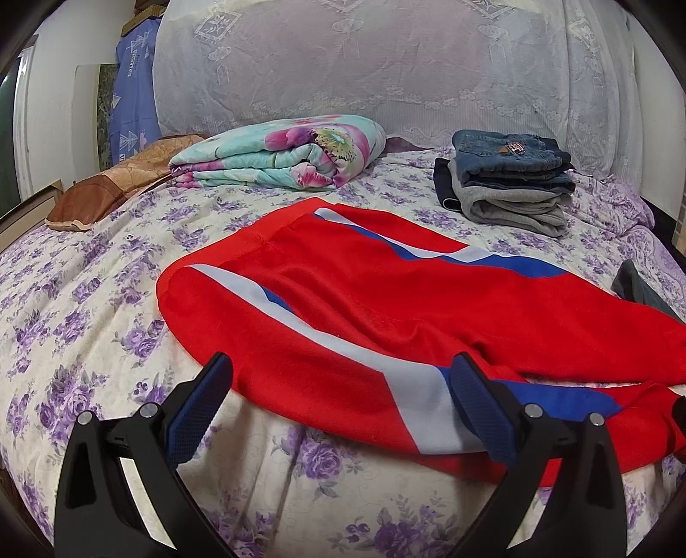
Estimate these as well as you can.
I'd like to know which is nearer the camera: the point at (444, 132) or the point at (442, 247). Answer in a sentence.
It looks like the point at (442, 247) is nearer.
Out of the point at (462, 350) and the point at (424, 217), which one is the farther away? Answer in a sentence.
I think the point at (424, 217).
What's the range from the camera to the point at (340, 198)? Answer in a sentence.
I'd say 375 mm.
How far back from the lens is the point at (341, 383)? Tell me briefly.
Approximately 115 mm.
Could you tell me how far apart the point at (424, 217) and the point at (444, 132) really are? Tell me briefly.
Straight line: 491 mm.
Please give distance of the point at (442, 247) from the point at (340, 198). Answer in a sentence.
It's about 170 mm.
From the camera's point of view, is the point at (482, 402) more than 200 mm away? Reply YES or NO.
NO
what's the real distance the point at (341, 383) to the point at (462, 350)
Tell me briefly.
Just about 81 mm.
